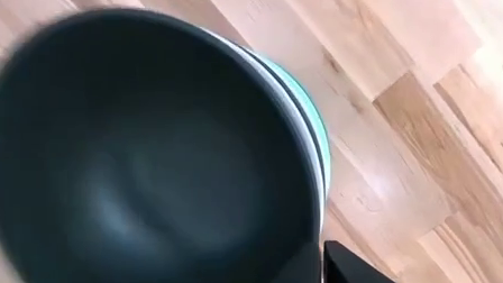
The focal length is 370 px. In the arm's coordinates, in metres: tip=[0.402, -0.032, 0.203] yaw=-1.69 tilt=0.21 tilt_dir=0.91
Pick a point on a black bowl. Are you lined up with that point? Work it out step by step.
Black bowl: pixel (146, 172)
Where the gripper would land: (348, 154)
Gap right in the picture ≈ -0.102 m
Gap up in the picture ≈ 0.009 m (measured parallel to the ground, though from here the point appears below the landing spot)
Picture right, in the arm's axes = (cos(yaw), sin(yaw)) = (cos(-1.69), sin(-1.69)) = (-0.119, -0.993)
Picture up, in the arm's axes = (-sin(yaw), cos(yaw)) = (0.993, -0.119)
Move = gap right * picture right + gap up * picture up = -0.102 * (-0.119, -0.993) + 0.009 * (0.993, -0.119) = (0.021, 0.100) m
Goal = tip + move = (0.402, -0.032) + (0.021, 0.100) = (0.423, 0.068) m
Distance to move = sqrt(0.021^2 + 0.100^2) = 0.102 m
Lined up (within 0.02 m)? 0.102 >= 0.02, so no
